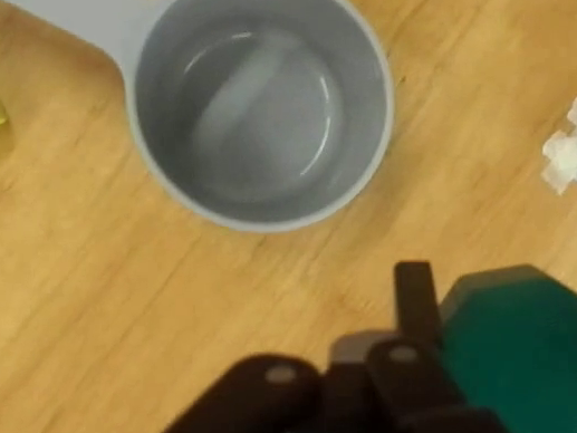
> The green block at pixel (534, 379) or the pot at pixel (260, 100): which one is farther away from the camera?
the pot
> Estimate the distance that separates the green block at pixel (534, 379) and the pot at pixel (260, 100).
0.198 m
> camera to the point at (541, 402) distance pls
0.152 m
> Work out how far the point at (522, 372) is from the camera's viewpoint.
0.152 m
> Tell me the distance from the viewpoint to the point at (90, 171).
0.322 m
> Report the depth value at the point at (566, 292).
0.159 m
> Checking: how far is the point at (458, 222) from my camera right now?
0.338 m
> From the viewpoint of this shot, is the point at (424, 36) under 0.2 m away? Answer yes or no.
no
